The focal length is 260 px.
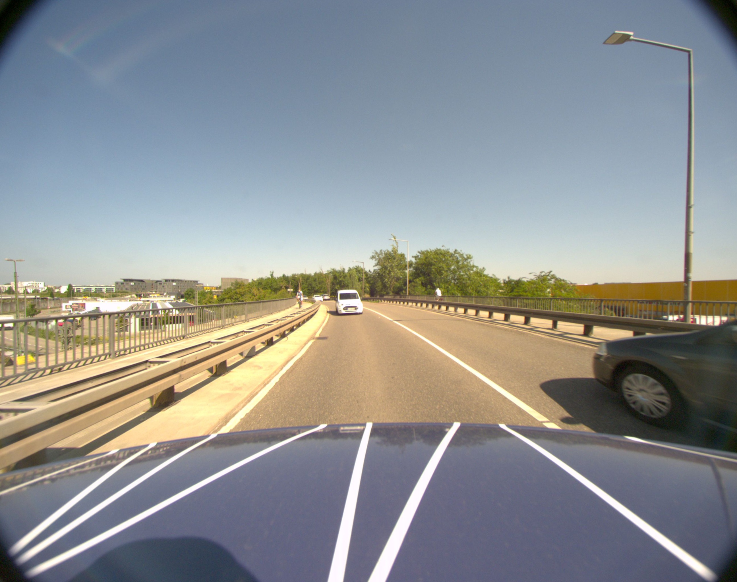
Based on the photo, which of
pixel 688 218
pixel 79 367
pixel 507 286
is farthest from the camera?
pixel 507 286

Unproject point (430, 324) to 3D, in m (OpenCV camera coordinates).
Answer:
(2.90, 1.50, 12.44)

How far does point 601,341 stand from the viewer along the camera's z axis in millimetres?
7391

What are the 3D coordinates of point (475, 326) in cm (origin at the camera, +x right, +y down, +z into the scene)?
(473, 144, 1156)

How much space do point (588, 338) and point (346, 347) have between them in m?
7.03

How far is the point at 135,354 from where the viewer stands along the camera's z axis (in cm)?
607

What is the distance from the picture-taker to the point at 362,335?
33.5 feet

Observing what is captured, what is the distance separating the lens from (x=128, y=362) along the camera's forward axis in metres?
5.83

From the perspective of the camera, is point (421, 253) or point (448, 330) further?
point (421, 253)

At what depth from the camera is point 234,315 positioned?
11175 mm

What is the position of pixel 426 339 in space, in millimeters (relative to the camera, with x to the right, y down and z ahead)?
(1939, 1547, 8830)

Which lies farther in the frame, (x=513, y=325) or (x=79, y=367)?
(x=513, y=325)

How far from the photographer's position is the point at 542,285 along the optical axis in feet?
128

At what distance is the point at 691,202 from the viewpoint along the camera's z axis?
7.57m

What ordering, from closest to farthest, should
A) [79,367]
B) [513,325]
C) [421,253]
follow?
[79,367] → [513,325] → [421,253]

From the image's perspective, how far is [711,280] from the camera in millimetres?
73981

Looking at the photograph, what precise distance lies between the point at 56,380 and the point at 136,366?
3.57ft

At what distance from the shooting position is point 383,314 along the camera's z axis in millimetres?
18925

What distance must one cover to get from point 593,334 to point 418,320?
26.4 ft

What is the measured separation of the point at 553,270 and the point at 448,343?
45.2m

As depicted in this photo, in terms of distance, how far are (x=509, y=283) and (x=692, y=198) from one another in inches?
1524

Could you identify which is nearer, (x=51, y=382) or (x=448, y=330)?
(x=51, y=382)

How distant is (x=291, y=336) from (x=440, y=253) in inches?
1256
